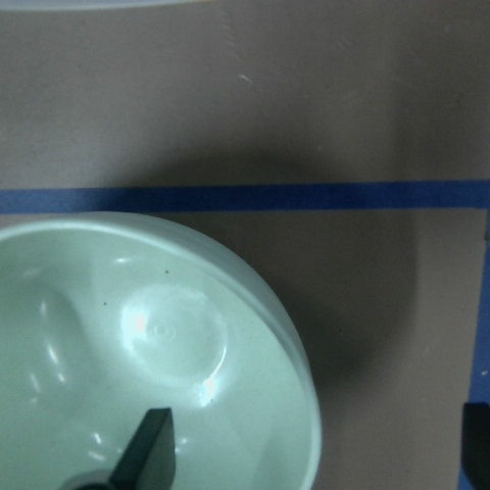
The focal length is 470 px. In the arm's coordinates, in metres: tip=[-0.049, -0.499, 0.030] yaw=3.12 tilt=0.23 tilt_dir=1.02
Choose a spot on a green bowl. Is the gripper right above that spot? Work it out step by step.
Green bowl: pixel (97, 319)
Where the gripper would land: (315, 417)
Offset right in the image: about -0.090 m
Offset up in the image: about 0.018 m
Image right, in the arm's axes = (cos(yaw), sin(yaw)) = (cos(3.12), sin(3.12)) = (-1.000, 0.022)
Image up, in the arm's axes = (-sin(yaw), cos(yaw)) = (-0.022, -1.000)
Move = offset right * image right + offset up * image up = -0.090 * (-1.000, 0.022) + 0.018 * (-0.022, -1.000) = (0.090, -0.020) m
Goal = tip + move = (-0.049, -0.499) + (0.090, -0.020) = (0.041, -0.519) m
Length of the move = sqrt(0.090^2 + (-0.020)^2) = 0.092 m
Lined up (within 0.02 m)? 0.092 >= 0.02, so no
